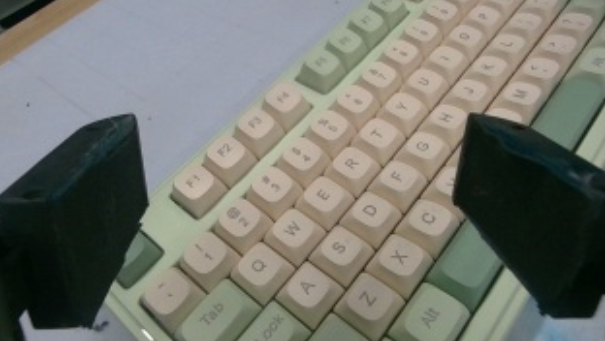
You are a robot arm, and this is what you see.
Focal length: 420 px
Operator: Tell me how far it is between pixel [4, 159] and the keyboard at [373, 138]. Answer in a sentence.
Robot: A straight line from pixel [4, 159] to the keyboard at [373, 138] would be 232 mm long.
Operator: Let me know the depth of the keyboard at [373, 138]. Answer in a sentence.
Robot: From the viewpoint of this photo, the keyboard at [373, 138] is 180 mm away.
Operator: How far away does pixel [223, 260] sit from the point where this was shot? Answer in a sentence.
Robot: The camera sees pixel [223, 260] at a depth of 154 mm.
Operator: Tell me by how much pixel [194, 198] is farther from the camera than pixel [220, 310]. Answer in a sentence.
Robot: From the camera, pixel [194, 198] is more distant than pixel [220, 310] by 25 mm.
